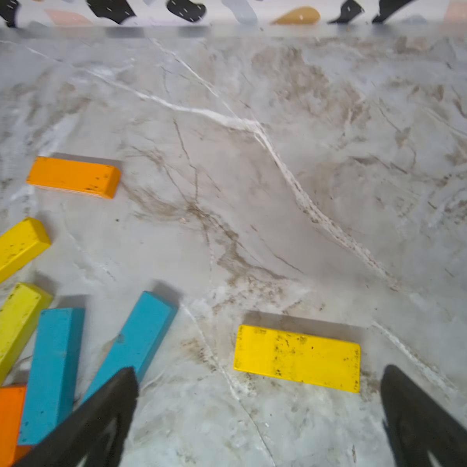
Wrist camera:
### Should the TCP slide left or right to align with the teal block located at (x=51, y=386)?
left

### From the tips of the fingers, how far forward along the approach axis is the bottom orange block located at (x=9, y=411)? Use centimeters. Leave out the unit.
5.9

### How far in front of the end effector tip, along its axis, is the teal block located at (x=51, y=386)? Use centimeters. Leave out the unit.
6.8

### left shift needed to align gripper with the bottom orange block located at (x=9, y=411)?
Yes.

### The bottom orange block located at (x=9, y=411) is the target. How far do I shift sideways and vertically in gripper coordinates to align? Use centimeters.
19.6 to the left, 11.9 down

